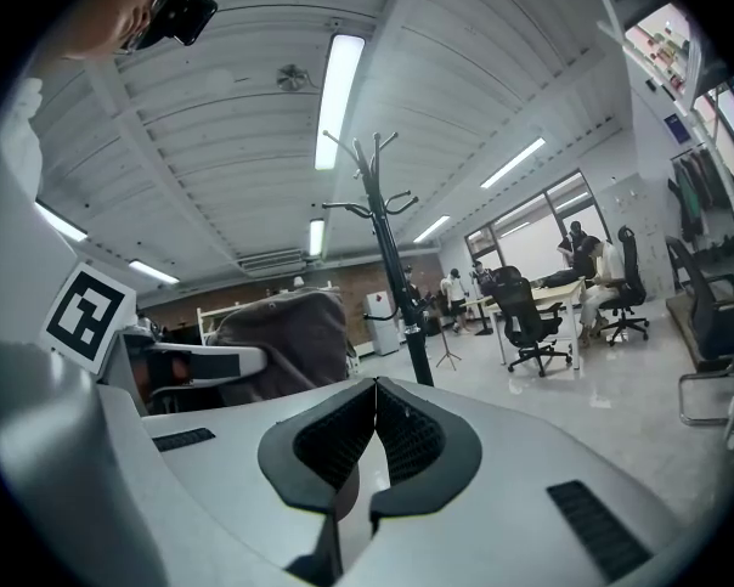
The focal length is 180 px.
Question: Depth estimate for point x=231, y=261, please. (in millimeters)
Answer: 3088 millimeters

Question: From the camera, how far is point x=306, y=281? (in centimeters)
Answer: 431.8 centimeters

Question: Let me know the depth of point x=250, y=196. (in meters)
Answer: 1.998 meters

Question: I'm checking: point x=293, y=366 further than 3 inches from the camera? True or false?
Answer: true

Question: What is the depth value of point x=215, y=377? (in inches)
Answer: 4.5 inches

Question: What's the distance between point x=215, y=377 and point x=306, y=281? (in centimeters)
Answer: 442.3 centimeters

